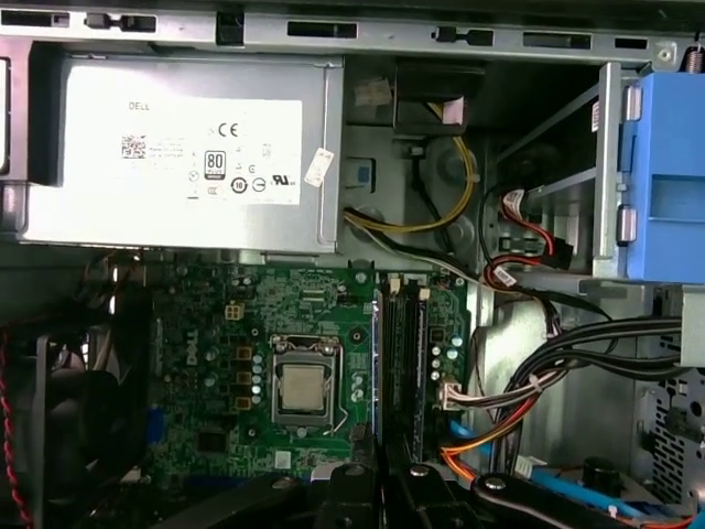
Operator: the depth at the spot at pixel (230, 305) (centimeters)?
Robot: 32
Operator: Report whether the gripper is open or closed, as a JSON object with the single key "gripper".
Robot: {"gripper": "closed"}
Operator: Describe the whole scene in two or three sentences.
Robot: The photo looks into an open desktop computer case, with a silver box bearing a white label at the upper left and a green circuit board below it. A blue plastic part sits at the upper right, a dark fan is at the lower left, and bundles of coloured cables run through the right side. Black gripper parts reach in from the bottom edge.
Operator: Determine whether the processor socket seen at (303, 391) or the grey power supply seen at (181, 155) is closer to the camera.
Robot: grey power supply
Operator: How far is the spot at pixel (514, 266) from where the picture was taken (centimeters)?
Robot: 28
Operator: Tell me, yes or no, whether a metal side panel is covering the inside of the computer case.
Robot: No, the inside is exposed.
